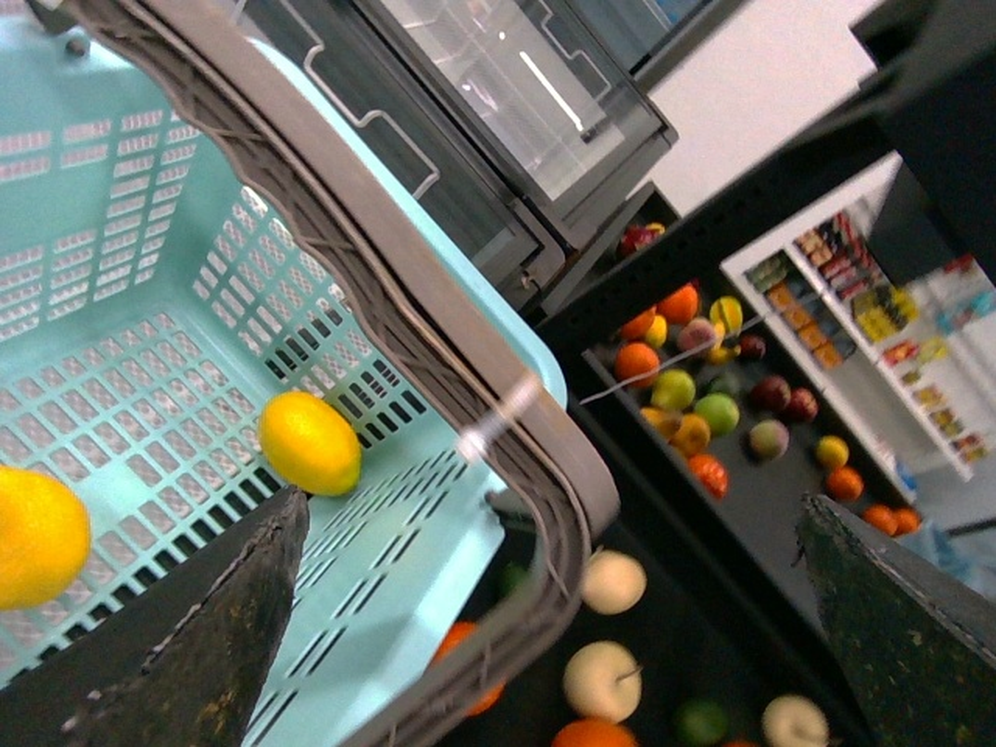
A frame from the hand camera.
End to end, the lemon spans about 8 cm.
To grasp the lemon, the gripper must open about 6 cm.
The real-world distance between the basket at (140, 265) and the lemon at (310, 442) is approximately 16 cm.
